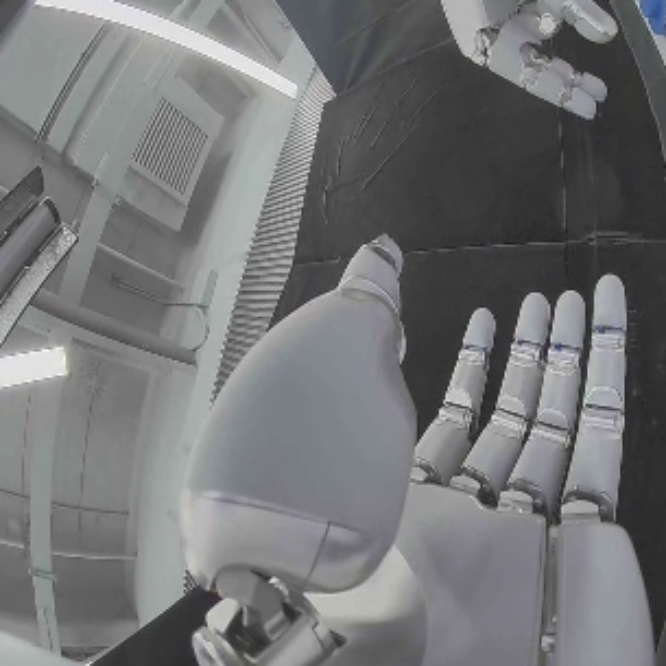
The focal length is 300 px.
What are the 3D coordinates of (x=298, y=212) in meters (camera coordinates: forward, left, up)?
(1.482, 0.191, 0.494)

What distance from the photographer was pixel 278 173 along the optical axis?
69.49 inches

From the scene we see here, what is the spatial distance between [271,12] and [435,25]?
6.473 feet

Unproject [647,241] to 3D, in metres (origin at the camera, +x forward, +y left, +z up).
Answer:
(0.388, -0.683, 0.156)

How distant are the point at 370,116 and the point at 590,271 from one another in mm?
1042

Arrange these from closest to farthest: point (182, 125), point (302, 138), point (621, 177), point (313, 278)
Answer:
1. point (621, 177)
2. point (313, 278)
3. point (302, 138)
4. point (182, 125)

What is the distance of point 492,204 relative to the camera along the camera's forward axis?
2.303 feet

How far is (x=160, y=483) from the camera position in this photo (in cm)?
197.5

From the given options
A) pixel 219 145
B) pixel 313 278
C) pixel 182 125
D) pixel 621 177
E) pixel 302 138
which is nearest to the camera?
pixel 621 177

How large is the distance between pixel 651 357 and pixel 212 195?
281.9cm

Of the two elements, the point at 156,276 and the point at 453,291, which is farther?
the point at 156,276

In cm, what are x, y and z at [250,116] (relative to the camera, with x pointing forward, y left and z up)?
(241.5, 82.3, 156.6)

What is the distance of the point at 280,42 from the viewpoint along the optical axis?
7.615ft

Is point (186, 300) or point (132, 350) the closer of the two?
point (132, 350)

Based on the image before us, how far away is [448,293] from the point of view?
2.492 ft

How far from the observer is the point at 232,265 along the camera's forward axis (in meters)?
1.89

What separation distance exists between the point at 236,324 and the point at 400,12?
1.54m

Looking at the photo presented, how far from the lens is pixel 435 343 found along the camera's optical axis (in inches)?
29.91

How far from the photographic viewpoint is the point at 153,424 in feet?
7.21

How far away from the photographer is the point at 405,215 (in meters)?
0.93

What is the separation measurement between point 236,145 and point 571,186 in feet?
8.56

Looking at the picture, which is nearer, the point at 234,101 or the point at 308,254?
the point at 308,254

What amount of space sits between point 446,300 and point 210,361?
1526mm
